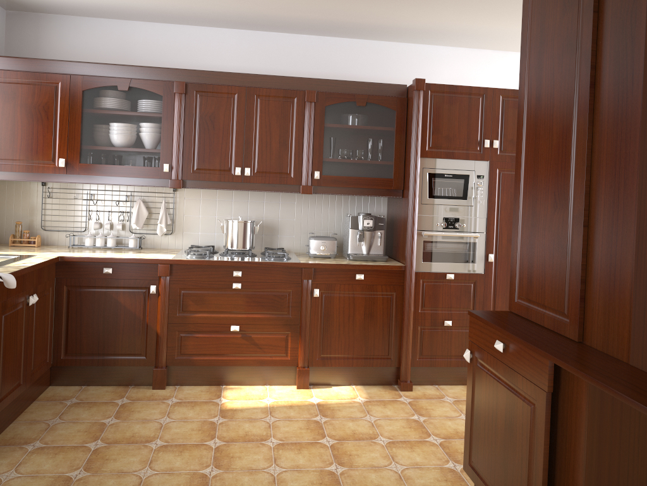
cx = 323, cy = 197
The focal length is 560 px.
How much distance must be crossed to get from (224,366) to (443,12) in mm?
2657

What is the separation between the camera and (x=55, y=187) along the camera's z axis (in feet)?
13.0

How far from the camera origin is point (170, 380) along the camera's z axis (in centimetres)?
354

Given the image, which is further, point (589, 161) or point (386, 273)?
point (386, 273)

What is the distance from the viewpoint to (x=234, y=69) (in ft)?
13.5

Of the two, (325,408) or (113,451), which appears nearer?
(113,451)

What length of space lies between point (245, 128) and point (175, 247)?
1070 millimetres

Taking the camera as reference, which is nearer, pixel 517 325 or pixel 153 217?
pixel 517 325

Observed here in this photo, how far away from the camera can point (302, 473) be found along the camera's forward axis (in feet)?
8.24

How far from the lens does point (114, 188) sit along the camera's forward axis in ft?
13.2

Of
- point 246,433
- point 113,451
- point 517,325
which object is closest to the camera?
point 517,325

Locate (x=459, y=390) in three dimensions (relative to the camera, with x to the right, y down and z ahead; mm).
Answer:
(902, 1270, 3702)

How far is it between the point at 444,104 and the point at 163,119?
6.08ft

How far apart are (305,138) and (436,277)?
1.28 meters

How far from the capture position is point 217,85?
365 centimetres

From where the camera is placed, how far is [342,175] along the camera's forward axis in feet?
12.4

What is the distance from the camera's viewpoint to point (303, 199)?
13.8 ft

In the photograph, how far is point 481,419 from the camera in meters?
2.18

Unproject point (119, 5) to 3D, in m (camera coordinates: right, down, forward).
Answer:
(-1.35, -1.27, 3.69)

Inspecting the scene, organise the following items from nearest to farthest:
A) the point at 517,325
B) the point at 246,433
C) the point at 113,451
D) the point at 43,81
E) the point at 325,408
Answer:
the point at 517,325, the point at 113,451, the point at 246,433, the point at 325,408, the point at 43,81

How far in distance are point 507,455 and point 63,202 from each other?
3.32 metres

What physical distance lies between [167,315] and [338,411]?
3.96 feet

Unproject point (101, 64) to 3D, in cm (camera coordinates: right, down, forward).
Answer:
(-142, -85, 357)
